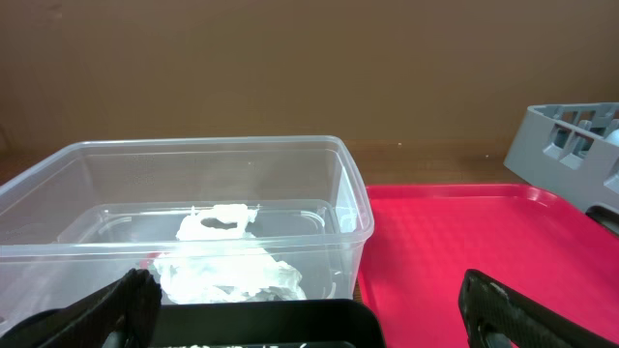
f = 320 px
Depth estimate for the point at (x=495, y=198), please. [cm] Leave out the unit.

44.1

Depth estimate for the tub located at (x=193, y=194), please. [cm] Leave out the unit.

39.5

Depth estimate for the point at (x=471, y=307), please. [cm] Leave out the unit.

8.8

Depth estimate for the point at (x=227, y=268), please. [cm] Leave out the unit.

27.2

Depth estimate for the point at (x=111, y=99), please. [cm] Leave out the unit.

55.7

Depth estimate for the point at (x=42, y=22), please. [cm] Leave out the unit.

49.2

